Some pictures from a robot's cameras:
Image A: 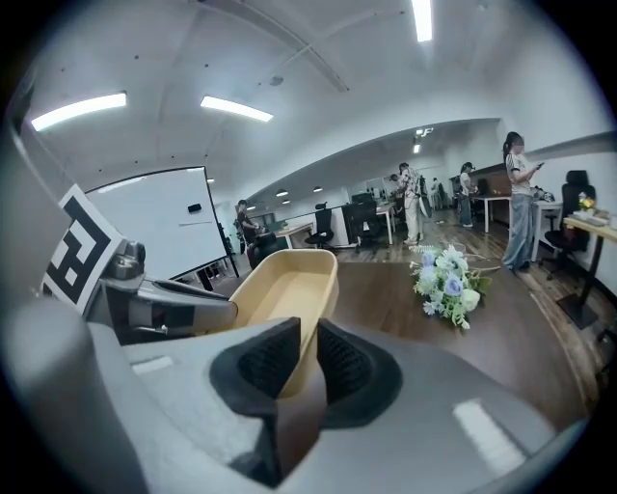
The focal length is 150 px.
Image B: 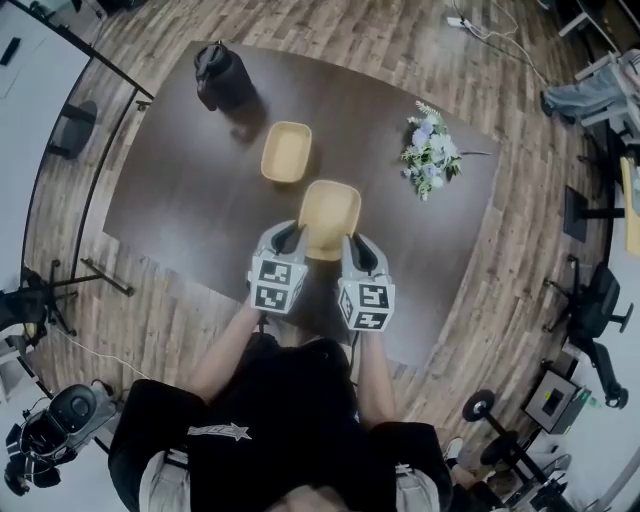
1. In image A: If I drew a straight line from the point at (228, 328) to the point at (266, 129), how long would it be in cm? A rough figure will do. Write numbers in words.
four hundred fifty-eight centimetres
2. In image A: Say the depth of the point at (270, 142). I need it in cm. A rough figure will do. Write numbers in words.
three hundred thirty-four centimetres
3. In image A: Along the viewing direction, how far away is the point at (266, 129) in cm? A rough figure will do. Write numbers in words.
three hundred eighteen centimetres
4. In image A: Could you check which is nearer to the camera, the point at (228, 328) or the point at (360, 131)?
the point at (228, 328)
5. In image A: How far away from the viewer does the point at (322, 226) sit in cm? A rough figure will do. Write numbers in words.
three hundred eighteen centimetres
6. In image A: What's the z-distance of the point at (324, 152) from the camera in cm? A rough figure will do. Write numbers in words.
two hundred seventy-seven centimetres
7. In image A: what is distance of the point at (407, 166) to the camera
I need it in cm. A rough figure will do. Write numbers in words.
two hundred thirty-six centimetres
